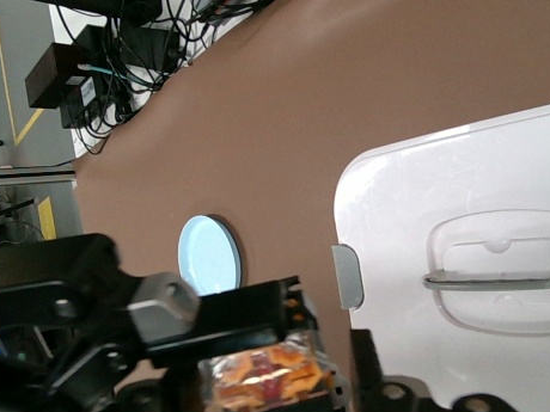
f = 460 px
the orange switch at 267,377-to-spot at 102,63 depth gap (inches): 36
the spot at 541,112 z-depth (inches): 13
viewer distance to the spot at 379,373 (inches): 5
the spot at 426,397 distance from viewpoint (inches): 5
